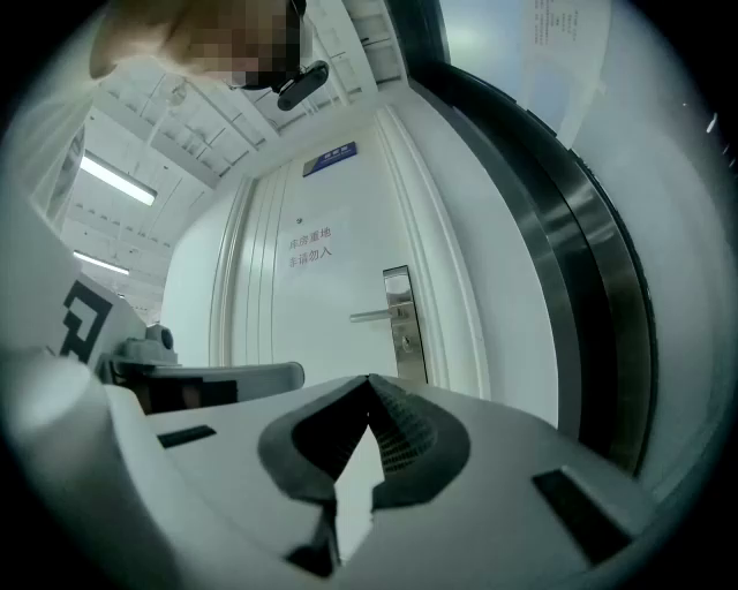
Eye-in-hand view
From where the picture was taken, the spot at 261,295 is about 625 millimetres away.
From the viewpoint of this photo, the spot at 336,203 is 615 millimetres away.
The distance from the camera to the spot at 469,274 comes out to 388 millimetres.
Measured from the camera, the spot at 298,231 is 642 millimetres away.
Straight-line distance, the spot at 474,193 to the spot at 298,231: 632 millimetres.
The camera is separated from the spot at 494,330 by 343 millimetres.
